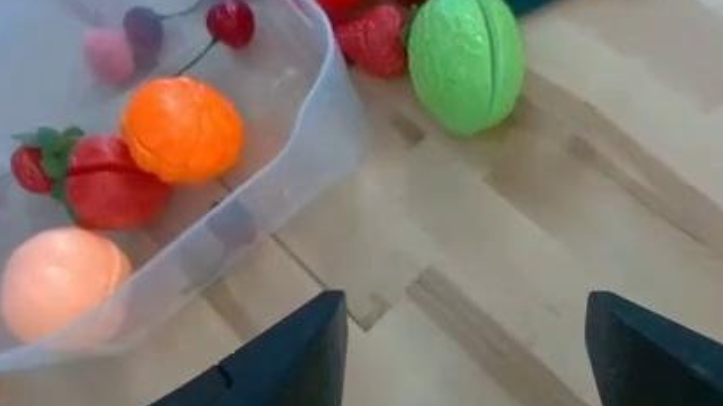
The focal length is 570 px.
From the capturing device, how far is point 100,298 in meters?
0.258

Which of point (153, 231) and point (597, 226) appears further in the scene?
point (153, 231)

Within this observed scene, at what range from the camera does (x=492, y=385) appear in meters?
0.233

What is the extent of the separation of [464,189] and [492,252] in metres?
0.032

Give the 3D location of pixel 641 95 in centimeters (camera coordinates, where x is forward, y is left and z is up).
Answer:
(24.8, -12.8, 4.9)

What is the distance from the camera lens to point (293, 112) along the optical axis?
29.7cm

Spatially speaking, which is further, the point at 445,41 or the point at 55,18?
the point at 55,18

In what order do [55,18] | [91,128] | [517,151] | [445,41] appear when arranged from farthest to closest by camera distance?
[91,128]
[55,18]
[517,151]
[445,41]

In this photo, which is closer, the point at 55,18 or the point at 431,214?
the point at 431,214

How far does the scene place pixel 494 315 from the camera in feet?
0.790

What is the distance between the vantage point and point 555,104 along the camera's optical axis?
0.850 feet

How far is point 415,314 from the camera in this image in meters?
0.251

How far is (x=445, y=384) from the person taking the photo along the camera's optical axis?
239 millimetres

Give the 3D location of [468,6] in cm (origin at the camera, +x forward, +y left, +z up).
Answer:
(24.0, -4.6, 8.4)

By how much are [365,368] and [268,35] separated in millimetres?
181

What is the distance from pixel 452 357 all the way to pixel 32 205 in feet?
0.791

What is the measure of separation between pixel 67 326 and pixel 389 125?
0.527 ft

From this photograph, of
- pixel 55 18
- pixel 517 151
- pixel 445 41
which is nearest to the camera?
pixel 445 41

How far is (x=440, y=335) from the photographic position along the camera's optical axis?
0.245m

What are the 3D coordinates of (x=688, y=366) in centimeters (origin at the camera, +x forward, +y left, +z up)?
(6.9, -4.3, -2.2)

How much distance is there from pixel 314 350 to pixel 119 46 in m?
0.285

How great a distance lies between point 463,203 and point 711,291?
0.111m

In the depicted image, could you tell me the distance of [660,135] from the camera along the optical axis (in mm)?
241
